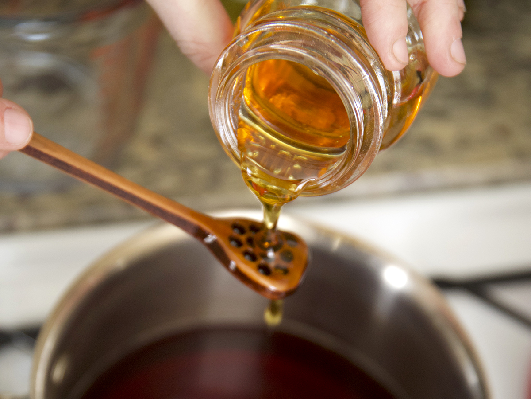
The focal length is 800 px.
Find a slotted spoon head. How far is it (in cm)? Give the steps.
Location: (259, 255)
Opposite edges: (209, 226), (302, 277)
Apparent size = sqrt((302 - 209)^2 + (277 - 226)^2) = 106 px
True size: about 4.2 cm
Depth = focal length * true size / apparent size = 800 * 4.2 / 106 = 31.7 cm
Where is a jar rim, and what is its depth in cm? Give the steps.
Location: (321, 66)
Opposite edges: (226, 48), (382, 133)
Apparent size = sqrt((382 - 226)^2 + (133 - 48)^2) = 178 px
True size: about 6.3 cm
Depth = focal length * true size / apparent size = 800 * 6.3 / 178 = 28.3 cm
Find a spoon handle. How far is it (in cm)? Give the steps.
Location: (116, 185)
Opposite edges: (28, 143), (204, 228)
Apparent size = sqrt((204 - 28)^2 + (228 - 143)^2) = 195 px
True size: about 7.5 cm
Depth = focal length * true size / apparent size = 800 * 7.5 / 195 = 30.8 cm
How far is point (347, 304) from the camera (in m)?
0.383
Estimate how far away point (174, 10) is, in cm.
34.6
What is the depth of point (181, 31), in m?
0.353
